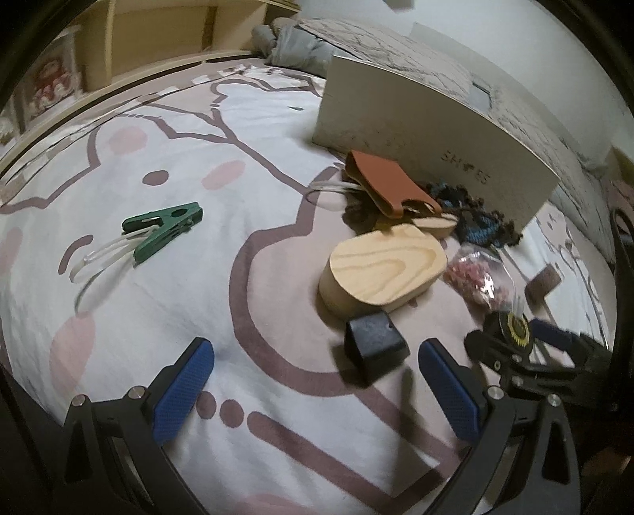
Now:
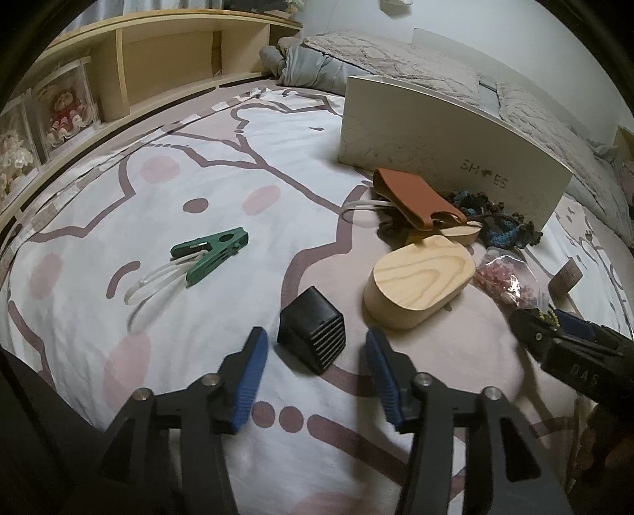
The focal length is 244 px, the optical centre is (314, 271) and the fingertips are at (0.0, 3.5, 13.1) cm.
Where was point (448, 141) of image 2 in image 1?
[431, 130]
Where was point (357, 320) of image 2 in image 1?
[308, 309]
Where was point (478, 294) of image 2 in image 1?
[448, 291]
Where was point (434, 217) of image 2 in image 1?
[406, 205]
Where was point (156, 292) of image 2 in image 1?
[103, 270]
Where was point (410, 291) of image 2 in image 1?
[369, 282]
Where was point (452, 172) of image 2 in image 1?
[432, 162]
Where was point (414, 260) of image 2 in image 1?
[377, 248]
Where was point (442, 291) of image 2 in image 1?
[407, 285]
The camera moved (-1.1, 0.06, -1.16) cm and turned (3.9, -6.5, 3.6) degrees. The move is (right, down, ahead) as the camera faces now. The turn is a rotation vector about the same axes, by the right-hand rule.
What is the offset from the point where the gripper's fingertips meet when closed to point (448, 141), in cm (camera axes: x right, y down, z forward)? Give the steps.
Same point in image 1: (431, 130)
Lens distortion: too large to triangulate
Depth by eye ≈ 20.8 cm
Right of the camera ≈ 14.5 cm
Down from the camera ≈ -14.2 cm
From the fingertips = (right, down, depth) - fingertips = (14.5, -14.2, 20.8) - (0.0, 3.5, 13.1) = (14.5, -17.7, 7.7) cm
Would closing now pinch that exact spot? no
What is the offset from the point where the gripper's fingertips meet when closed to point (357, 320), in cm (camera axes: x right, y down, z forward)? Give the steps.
Same point in image 1: (308, 309)
Lens distortion: small
Corrected for the turn = (308, 309) rotated by (-3.9, 6.5, -3.6) degrees = (339, 326)
Disparity in x = 339 - 357 = -18 px
Pixels from centre = 339 - 314 = 25 px
Depth = (focal length × move right - pixels from centre × move ahead) / disparity = (244 × (-1.1) - 25 × (-1.16)) / (-18) = (-268.4 - (-29)) / (-18) = -239.4 / (-18) = 13.3 cm
Right of the camera = (x - centre x) × depth / focal length = (357 - 314) × 13.3 / 244 = 2.3 cm
Down from the camera = (y - centre y) × depth / focal length = (320 - 271) × 13.3 / 244 = 2.7 cm
From the fingertips = (right, down, depth) - fingertips = (2.3, 2.7, 13.3) - (0.0, 3.5, 13.1) = (2.3, -0.8, 0.2) cm
Would closing now pinch that exact spot? maybe
